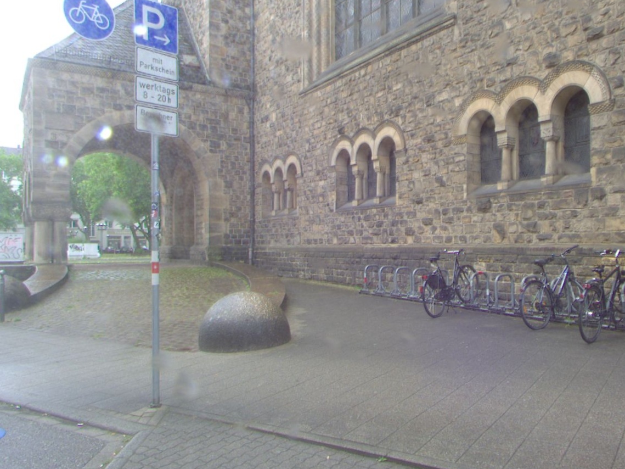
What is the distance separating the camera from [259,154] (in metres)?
20.5

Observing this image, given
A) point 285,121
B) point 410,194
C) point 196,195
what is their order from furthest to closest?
point 196,195 > point 285,121 > point 410,194

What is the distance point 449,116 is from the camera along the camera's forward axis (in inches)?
447

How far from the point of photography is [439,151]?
11714mm

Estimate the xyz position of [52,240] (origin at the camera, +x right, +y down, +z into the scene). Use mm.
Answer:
(-9321, 218, 20763)

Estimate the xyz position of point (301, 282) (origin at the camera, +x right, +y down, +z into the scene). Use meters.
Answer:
(-0.30, 1.39, 16.36)

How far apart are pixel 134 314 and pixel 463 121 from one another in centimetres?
754

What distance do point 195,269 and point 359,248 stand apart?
6.77 m

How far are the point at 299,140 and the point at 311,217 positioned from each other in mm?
2588

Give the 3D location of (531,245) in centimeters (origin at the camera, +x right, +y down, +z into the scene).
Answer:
(400, 19, 945)

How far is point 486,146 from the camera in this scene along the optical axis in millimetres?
10971

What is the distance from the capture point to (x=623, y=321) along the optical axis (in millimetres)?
7262

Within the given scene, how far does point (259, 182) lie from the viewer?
20.5 m

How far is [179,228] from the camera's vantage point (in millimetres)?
24428

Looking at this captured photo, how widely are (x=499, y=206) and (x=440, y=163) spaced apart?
1970 millimetres

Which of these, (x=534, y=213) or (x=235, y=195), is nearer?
(x=534, y=213)

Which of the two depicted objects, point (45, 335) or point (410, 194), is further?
point (410, 194)

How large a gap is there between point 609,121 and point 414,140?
196 inches

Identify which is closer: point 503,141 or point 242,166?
point 503,141

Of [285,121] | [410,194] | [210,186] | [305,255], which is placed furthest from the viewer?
[210,186]

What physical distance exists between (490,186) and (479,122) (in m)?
1.33

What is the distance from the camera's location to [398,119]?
13.0 metres

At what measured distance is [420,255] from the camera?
1201cm
